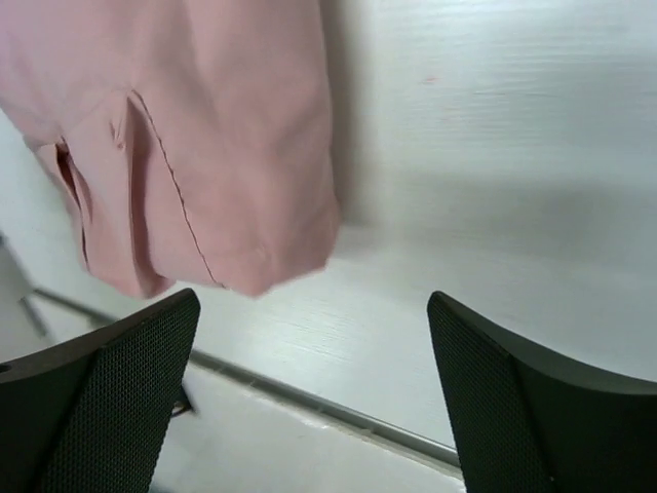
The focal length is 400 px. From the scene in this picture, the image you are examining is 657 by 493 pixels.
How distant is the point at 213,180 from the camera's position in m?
0.199

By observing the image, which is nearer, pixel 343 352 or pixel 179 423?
pixel 343 352

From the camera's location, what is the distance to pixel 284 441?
1.632ft

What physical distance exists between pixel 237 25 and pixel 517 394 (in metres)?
0.179

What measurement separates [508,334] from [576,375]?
28 millimetres

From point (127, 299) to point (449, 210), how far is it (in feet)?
1.493

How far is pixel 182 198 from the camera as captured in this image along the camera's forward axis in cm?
20.7

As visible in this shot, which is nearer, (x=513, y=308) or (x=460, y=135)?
(x=460, y=135)

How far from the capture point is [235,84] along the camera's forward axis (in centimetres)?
18.4

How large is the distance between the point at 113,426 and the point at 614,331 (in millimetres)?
243

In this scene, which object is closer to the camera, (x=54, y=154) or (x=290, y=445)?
(x=54, y=154)

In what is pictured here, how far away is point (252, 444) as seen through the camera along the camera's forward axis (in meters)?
0.560

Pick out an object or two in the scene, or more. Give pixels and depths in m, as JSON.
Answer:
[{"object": "cloth", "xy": [206, 153], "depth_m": 0.195}]

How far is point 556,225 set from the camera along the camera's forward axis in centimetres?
20.5

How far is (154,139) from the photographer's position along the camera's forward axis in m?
0.196

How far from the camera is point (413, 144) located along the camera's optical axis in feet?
0.725

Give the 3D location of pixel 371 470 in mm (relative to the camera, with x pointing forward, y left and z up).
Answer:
(427, -45, -233)

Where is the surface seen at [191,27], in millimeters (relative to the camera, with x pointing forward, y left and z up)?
(175, 60, 99)
